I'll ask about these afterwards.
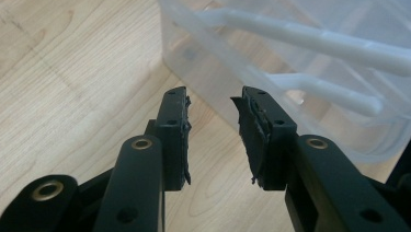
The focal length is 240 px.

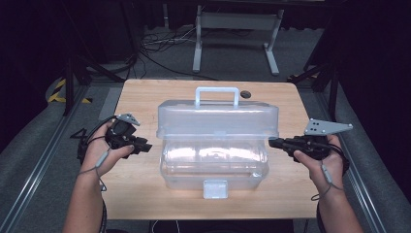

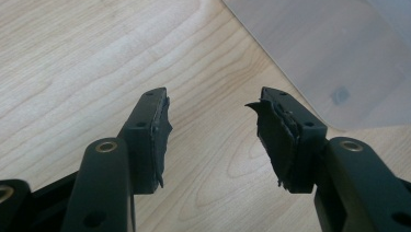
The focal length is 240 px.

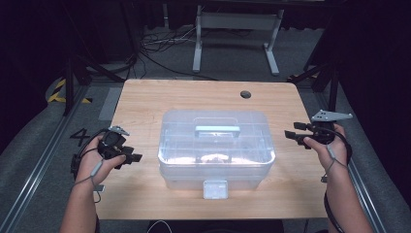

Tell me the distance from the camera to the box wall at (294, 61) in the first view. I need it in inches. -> Maybe 10.2in.
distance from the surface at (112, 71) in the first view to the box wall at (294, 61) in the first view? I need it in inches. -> About 7.5in, straight-line.
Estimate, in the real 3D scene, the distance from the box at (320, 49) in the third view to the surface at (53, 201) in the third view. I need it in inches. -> 8.4in
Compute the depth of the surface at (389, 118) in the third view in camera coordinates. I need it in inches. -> Somewhere near 8.1in.
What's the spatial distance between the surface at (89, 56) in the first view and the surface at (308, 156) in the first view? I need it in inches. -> About 8.8in.
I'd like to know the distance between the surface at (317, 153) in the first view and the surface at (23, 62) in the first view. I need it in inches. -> Around 10.1in.
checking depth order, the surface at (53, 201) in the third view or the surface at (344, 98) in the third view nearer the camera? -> That would be the surface at (53, 201) in the third view.
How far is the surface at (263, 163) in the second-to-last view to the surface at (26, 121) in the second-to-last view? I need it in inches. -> Approximately 6.6in.
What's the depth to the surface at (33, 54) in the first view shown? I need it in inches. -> Close to 8.6in.
